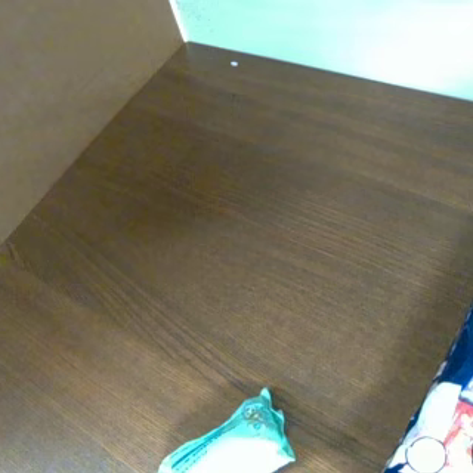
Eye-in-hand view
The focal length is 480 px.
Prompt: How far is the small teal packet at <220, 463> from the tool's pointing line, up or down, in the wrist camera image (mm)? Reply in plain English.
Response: Just 224 millimeters down.

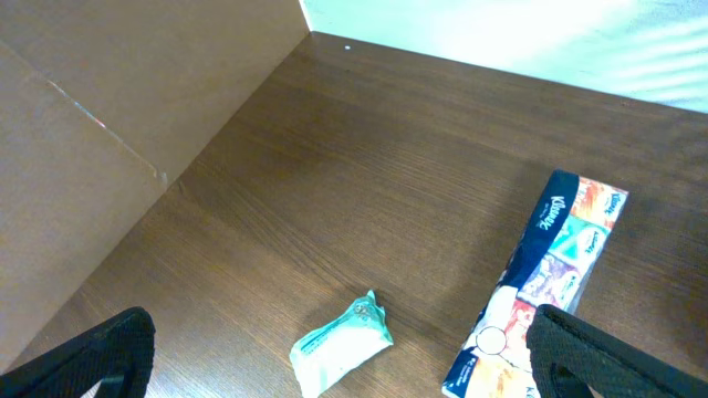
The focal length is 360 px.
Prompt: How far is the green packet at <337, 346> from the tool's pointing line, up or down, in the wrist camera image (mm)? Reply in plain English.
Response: Just 228 millimeters down.

